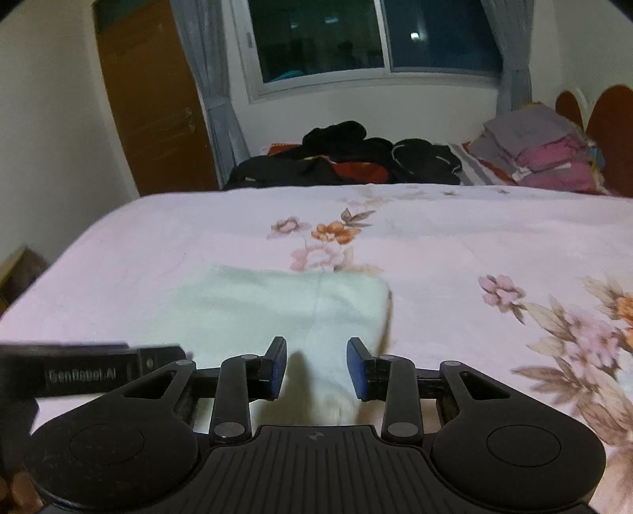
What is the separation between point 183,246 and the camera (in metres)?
0.369

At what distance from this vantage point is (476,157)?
1302mm

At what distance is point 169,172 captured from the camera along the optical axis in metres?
1.919

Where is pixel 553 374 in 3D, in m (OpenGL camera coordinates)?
(0.175, -0.073, -0.156)

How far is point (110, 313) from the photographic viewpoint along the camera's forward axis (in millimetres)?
278

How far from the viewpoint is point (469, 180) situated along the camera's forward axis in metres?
1.087

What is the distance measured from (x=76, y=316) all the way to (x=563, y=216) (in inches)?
26.54

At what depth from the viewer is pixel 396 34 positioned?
50.47 inches

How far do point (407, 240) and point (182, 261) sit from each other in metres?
0.267

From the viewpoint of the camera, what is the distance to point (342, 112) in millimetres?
1600

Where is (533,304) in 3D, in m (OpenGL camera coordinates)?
(0.194, -0.026, -0.211)

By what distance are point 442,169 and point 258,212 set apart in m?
0.935

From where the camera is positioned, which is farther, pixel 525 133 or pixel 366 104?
pixel 366 104

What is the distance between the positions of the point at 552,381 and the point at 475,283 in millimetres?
117

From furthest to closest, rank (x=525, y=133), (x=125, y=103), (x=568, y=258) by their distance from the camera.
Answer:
(x=125, y=103), (x=525, y=133), (x=568, y=258)

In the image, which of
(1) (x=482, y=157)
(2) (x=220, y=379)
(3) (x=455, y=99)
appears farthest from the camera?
(3) (x=455, y=99)

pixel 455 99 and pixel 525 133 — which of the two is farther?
pixel 455 99

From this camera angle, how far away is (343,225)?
13.70 inches

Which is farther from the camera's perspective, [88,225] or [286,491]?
[88,225]

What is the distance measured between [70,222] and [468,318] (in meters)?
2.523

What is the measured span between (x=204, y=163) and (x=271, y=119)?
1.862 feet

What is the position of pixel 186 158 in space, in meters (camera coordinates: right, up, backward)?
(-0.915, 0.829, -1.843)

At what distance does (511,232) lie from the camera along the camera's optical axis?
11.74 inches
